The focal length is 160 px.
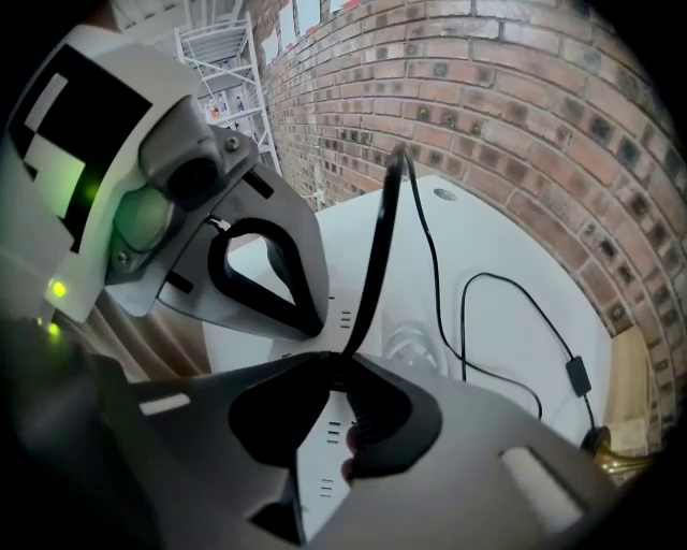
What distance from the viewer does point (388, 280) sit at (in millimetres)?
193

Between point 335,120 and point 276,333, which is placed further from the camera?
point 335,120

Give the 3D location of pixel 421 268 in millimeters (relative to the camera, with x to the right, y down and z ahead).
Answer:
(105, -6, 202)

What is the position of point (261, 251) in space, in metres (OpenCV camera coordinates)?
(-0.122, -0.031, 0.230)

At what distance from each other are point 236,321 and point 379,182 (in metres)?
0.67

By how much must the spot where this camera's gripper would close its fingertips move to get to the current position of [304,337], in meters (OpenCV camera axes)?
(-0.020, -0.006, 0.004)

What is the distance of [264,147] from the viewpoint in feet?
4.35

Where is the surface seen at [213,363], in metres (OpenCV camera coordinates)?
(-0.141, 0.100, 0.136)

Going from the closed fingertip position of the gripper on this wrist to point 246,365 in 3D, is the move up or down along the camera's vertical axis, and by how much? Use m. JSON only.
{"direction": "down", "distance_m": 0.043}

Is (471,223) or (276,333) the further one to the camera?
(471,223)

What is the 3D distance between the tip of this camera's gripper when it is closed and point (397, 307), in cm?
9.5

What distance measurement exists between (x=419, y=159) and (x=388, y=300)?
471 mm

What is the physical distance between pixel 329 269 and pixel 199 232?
15.4 centimetres

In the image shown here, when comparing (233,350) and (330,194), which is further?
(330,194)

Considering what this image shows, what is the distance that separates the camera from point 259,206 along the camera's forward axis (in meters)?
0.07

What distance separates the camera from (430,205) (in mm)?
292

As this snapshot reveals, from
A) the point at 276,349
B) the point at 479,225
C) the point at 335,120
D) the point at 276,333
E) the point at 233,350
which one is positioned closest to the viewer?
the point at 276,333

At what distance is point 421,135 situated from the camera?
352mm

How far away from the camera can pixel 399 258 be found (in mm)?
213

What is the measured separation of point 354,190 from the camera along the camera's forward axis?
2.449ft

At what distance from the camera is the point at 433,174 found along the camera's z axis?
394mm

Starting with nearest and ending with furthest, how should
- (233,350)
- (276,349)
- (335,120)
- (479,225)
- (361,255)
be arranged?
(276,349)
(233,350)
(361,255)
(479,225)
(335,120)

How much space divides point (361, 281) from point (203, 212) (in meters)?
0.17

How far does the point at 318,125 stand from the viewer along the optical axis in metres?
0.68

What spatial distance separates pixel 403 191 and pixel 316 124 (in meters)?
0.77

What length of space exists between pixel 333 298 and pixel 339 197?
877 millimetres

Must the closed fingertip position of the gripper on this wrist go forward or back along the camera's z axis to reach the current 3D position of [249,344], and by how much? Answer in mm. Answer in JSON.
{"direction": "forward", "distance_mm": 45}
